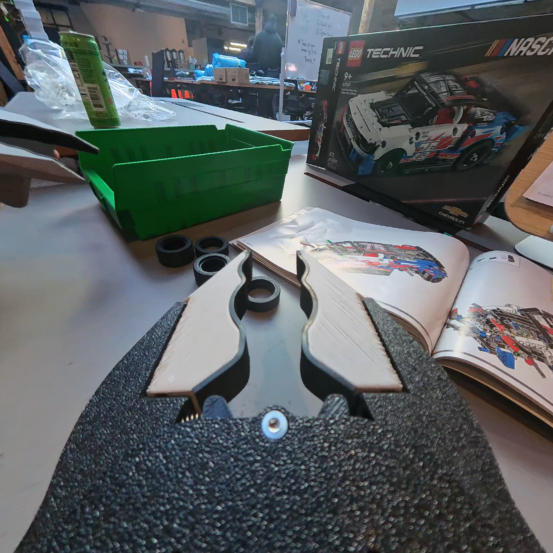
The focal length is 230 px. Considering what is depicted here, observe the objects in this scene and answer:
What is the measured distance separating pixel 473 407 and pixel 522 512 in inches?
2.28

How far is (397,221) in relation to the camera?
16.83 inches

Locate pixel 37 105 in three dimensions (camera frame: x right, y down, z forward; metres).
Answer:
(-0.741, -0.530, 0.720)

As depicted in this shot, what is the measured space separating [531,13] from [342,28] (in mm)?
3915

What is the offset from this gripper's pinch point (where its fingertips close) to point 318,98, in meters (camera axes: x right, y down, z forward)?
(0.106, -0.431, 0.428)

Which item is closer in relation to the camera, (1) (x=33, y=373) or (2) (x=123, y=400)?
(2) (x=123, y=400)

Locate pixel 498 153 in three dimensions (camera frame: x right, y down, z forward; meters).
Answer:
(0.334, -0.185, 0.348)

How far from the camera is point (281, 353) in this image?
8.07 inches

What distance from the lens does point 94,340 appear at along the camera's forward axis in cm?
20.2

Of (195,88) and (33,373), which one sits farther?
(195,88)

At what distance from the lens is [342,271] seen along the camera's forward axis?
0.261m

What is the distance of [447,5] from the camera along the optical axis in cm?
443.3

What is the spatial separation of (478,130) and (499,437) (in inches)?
16.64

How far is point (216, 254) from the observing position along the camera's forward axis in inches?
10.76

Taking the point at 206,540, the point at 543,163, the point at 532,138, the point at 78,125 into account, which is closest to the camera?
the point at 206,540

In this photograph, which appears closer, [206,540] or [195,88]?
[206,540]

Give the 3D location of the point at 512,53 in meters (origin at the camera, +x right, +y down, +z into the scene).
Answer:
(0.314, -0.297, 0.308)

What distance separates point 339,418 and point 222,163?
34.7 centimetres

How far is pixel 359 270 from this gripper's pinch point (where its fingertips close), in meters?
0.141

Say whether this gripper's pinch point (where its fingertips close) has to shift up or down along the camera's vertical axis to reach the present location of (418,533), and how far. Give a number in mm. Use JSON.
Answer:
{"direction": "down", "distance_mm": 56}

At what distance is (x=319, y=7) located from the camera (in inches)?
94.20

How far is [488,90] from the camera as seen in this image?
0.338 m

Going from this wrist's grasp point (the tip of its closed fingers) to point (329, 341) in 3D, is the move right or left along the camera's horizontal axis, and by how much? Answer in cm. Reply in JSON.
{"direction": "right", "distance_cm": 1.8}

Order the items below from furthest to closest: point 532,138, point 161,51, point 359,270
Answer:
point 161,51, point 532,138, point 359,270

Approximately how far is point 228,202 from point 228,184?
0.030 m

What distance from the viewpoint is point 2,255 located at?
0.282m

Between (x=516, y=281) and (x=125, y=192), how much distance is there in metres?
0.438
